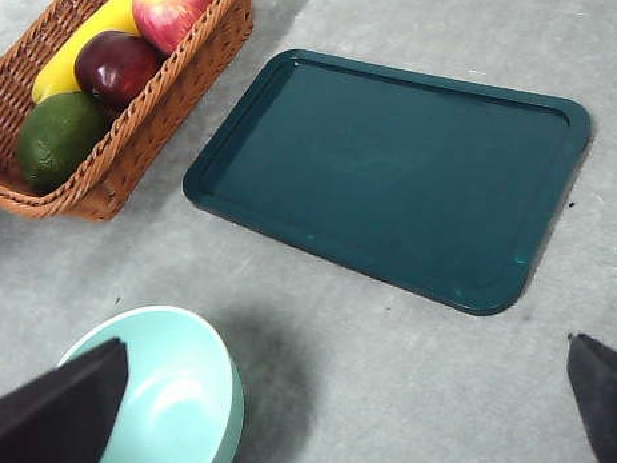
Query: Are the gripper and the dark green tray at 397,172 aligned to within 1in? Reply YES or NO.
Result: NO
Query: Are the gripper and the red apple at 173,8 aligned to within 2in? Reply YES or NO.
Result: NO
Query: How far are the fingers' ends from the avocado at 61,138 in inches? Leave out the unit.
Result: 15.7
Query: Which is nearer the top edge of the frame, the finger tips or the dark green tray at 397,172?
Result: the dark green tray at 397,172
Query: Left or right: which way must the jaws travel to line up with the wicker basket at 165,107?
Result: left
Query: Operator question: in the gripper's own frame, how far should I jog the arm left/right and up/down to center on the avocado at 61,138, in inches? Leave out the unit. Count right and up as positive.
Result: (-8.4, -1.6)
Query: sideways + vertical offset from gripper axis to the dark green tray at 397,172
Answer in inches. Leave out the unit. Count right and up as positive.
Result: (1.3, -2.1)
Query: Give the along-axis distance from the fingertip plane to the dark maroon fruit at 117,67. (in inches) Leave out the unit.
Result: 14.8
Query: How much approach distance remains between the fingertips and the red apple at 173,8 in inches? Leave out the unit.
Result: 15.8
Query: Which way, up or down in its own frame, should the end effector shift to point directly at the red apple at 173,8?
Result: up
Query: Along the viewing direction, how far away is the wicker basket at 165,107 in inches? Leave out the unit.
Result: 18.0
